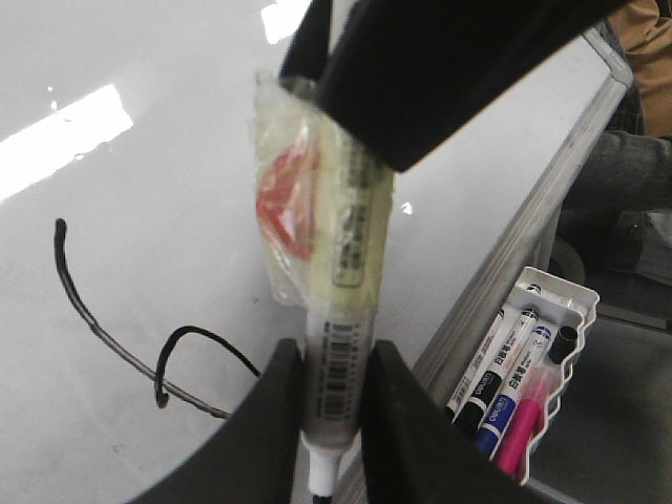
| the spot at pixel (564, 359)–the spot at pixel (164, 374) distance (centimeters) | 34.4 |
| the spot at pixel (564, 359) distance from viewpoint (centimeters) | 41.3 |
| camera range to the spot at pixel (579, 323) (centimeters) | 44.1 |
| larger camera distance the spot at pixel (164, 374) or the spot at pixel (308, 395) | spot at pixel (164, 374) |
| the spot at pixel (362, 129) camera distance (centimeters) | 8.5 |
